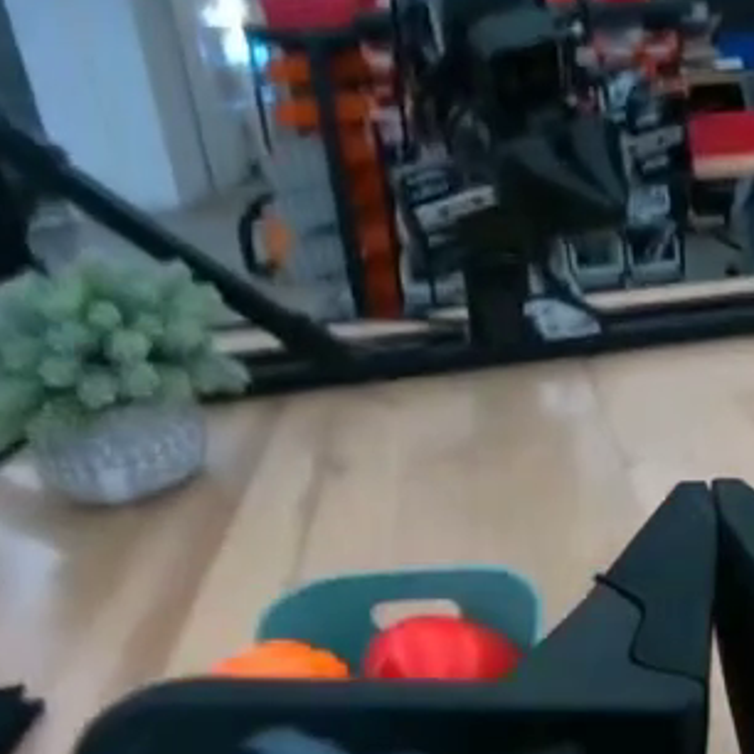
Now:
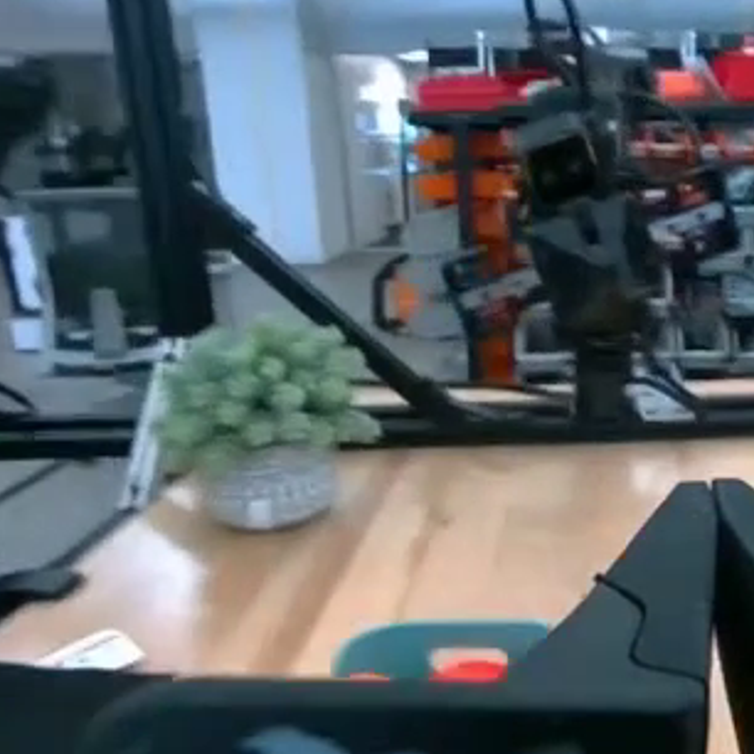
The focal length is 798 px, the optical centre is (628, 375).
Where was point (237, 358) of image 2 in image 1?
[59, 306]
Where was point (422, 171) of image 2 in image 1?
[279, 98]
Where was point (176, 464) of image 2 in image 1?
[1, 438]
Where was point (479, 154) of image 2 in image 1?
[339, 74]
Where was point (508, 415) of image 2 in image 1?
[399, 347]
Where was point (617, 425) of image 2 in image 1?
[518, 346]
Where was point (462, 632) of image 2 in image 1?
[365, 595]
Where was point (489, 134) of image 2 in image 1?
[348, 51]
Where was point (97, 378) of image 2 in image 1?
out of view
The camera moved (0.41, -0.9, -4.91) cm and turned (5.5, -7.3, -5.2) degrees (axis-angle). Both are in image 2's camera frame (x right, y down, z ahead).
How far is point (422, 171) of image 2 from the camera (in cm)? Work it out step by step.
Same point in image 1: (279, 98)
Lens distortion: small
Corrected for the turn = (279, 98) rotated by (-5.5, 7.3, 5.2) degrees = (423, 168)
Parallax in y = 168 - 171 = -3 px, too small to triangulate
Depth ~ 267.0 cm
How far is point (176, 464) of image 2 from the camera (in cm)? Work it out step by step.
Same point in image 1: (1, 438)
Lens distortion: too large to triangulate
Depth ~ 51.4 cm
